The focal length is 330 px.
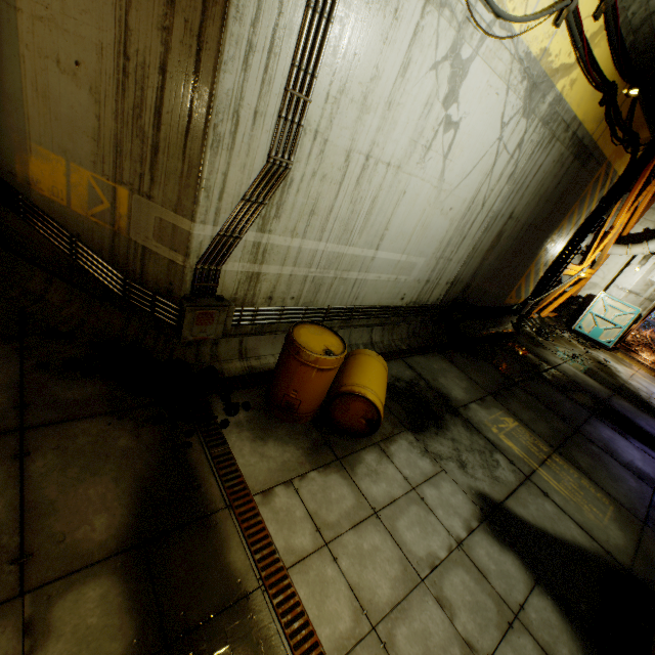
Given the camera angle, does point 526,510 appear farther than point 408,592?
Yes

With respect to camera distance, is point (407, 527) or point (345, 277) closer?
point (407, 527)

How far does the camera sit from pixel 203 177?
335 cm

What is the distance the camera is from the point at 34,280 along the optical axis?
4.65 m

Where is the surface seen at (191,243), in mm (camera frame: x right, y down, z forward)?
(-1528, -951, 3689)

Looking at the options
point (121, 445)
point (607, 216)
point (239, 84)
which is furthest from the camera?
point (607, 216)

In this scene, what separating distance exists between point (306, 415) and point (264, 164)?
10.2 feet

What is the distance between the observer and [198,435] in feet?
12.5

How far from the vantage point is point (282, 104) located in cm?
334

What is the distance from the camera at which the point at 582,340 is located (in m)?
14.4

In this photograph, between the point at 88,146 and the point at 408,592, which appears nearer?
the point at 408,592

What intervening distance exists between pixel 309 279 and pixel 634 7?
7.12 meters

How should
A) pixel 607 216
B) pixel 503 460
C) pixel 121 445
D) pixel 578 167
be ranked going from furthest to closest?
pixel 607 216, pixel 578 167, pixel 503 460, pixel 121 445

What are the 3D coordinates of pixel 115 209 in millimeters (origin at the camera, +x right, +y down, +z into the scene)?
(-2482, -1382, 3828)

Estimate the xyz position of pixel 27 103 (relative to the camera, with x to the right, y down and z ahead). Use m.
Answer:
(-3.34, -2.49, 3.64)

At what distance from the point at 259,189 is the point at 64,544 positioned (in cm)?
371

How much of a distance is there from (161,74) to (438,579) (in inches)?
225

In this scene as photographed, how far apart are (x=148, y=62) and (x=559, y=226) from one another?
1041cm

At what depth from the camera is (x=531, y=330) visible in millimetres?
12375

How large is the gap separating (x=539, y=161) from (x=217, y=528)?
840 cm

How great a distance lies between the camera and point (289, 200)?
4051 millimetres

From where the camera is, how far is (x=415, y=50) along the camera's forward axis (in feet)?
12.5

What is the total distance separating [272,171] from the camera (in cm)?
368
